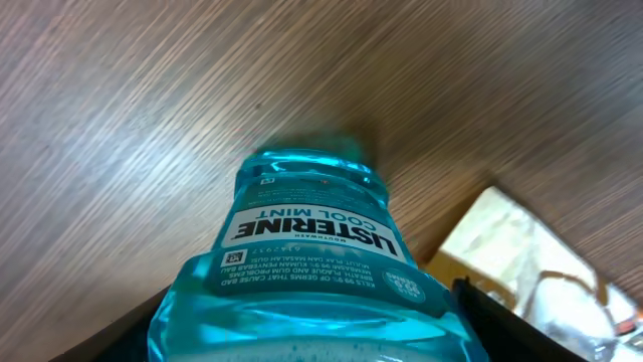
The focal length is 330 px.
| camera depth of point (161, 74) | 16.5 centimetres |
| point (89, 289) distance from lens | 21.0 centimetres |
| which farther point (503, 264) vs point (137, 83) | point (503, 264) |
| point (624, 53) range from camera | 17.2 centimetres |
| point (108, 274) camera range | 20.7 centimetres |
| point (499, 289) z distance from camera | 19.4 centimetres |
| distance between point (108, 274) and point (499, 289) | 24.4 centimetres |
